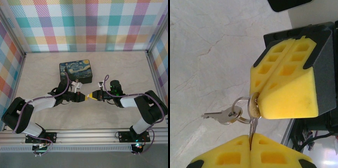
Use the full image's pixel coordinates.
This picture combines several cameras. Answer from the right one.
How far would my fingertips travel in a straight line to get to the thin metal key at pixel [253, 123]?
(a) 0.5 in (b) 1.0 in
a
